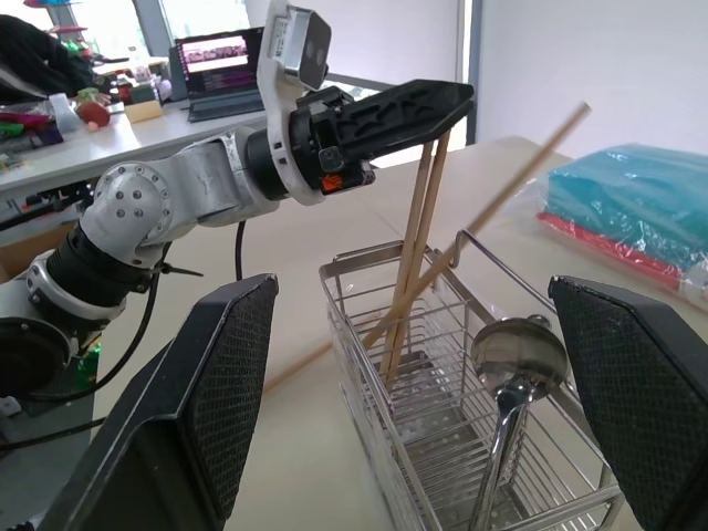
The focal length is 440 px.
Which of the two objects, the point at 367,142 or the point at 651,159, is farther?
the point at 651,159

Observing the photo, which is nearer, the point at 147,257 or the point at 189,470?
the point at 189,470

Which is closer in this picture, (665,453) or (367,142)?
(665,453)

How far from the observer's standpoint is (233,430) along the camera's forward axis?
0.071 m

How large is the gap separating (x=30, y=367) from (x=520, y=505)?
32.4 centimetres

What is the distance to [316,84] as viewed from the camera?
0.260m

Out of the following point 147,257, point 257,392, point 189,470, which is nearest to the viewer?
point 189,470

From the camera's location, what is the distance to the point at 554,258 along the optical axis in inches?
21.17

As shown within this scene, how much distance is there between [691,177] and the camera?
19.87 inches

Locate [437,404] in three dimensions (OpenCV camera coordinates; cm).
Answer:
(7.3, 11.6, 36.3)

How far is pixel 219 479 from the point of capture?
0.066m

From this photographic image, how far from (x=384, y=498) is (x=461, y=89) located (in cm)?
27.4

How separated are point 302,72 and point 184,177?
0.095 metres

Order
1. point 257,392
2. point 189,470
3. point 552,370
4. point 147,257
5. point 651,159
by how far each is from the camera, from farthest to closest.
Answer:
1. point 651,159
2. point 147,257
3. point 552,370
4. point 257,392
5. point 189,470

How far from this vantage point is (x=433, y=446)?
1.109 feet

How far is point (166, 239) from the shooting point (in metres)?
0.279

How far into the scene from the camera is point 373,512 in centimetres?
30.4

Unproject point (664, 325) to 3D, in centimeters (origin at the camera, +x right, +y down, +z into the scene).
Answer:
(5.0, 1.0, 6.9)

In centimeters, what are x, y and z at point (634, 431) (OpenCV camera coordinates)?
(4.6, 2.7, 7.0)

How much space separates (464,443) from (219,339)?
0.314 meters

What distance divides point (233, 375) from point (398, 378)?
329mm

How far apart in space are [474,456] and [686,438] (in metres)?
0.292

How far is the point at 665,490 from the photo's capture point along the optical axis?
0.208 feet
